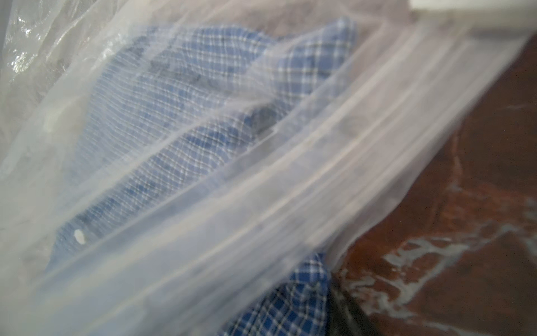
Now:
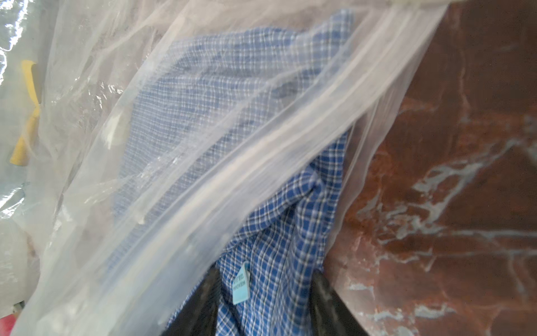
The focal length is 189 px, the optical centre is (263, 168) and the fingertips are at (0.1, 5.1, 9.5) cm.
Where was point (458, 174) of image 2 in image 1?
[439, 254]
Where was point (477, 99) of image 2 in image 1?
[471, 165]
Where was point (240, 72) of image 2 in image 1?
[200, 79]
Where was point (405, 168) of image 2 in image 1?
[378, 233]
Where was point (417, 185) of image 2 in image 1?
[390, 256]
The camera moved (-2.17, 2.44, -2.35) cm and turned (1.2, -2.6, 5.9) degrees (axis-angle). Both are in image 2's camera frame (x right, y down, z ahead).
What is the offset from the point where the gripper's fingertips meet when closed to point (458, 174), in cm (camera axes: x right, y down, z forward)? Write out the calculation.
In image 1: (439, 254)
Lens distortion: small
Corrected for the turn = (439, 254) rotated by (-1.2, 2.6, -5.9) degrees = (466, 243)
Shift in y = 243 - 174 = 69 px
Pixels from centre = 243 - 168 = 75 px
Depth = (focal length * move down - pixels from centre * move ahead) / shift = (189 * 2.44 - 75 * (-2.35)) / 69 = (461.16 - (-176.25)) / 69 = 637.41 / 69 = 9.2 cm
Right of the camera = (x - centre x) * depth / focal length = (458 - 263) * 9.2 / 189 = 9.5 cm
Down from the camera = (y - centre y) * depth / focal length = (174 - 168) * 9.2 / 189 = 0.3 cm
Offset = (right, down, depth) - fingertips = (9.5, 0.3, 9.2) - (0.1, 5.1, 9.5) = (9.4, -4.8, -0.3) cm
If I closed now, would that point be between the fingertips? no
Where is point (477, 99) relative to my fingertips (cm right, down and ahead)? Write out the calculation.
In image 1: (471, 165)
Lens distortion: small, but non-square pixels can throw off triangulation
Depth: about 9.6 cm
Right of the camera: about 11.0 cm
Down from the camera: about -3.3 cm
Offset = (right, down, depth) - fingertips = (11.0, -3.3, 9.6) - (0.1, 5.1, 9.5) = (10.9, -8.4, 0.1) cm
If I closed now, would that point be between the fingertips? no
